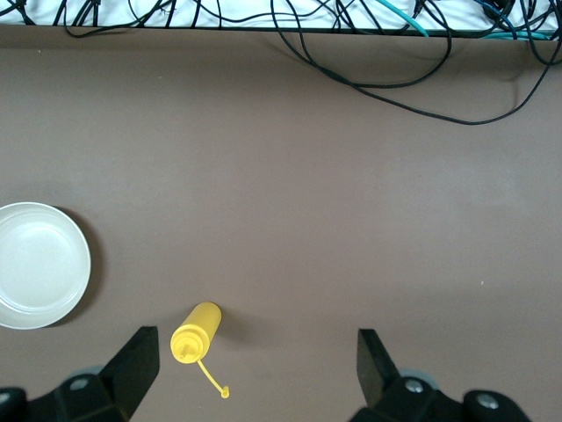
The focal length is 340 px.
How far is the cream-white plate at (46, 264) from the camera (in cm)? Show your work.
Real size ~ 19.0 cm
Edges: (45, 205), (45, 325)
Size in the image = 325 - 205 = 120 px
Distance from the camera = focal length * real size / size in the image = 340 * 19.0 / 120 = 53.8 cm
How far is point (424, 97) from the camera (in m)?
0.578
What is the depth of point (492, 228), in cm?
57.4
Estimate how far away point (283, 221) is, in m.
0.566
